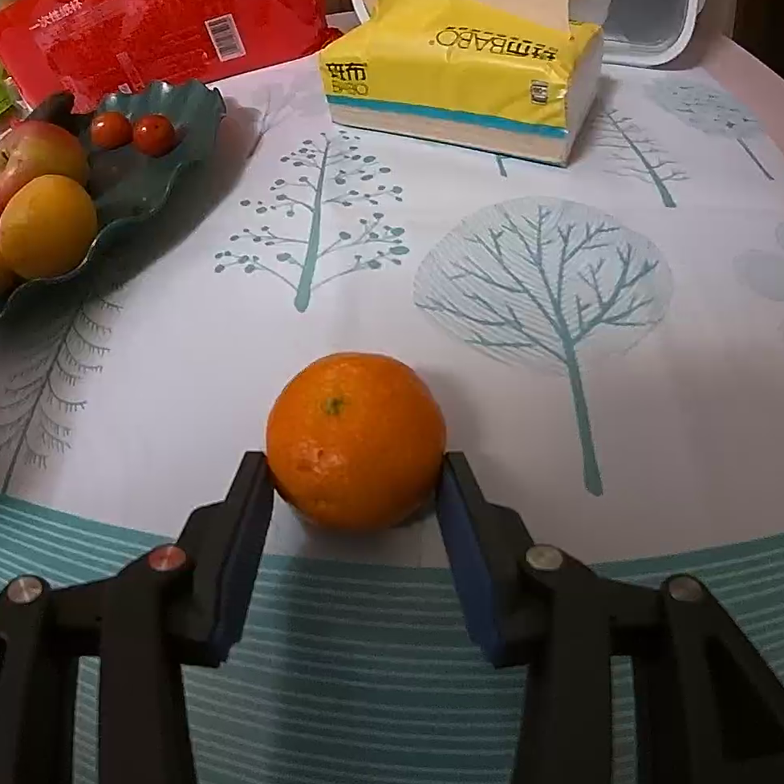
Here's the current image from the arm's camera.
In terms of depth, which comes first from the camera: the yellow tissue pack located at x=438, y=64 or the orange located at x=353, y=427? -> the orange
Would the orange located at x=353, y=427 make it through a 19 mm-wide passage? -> no
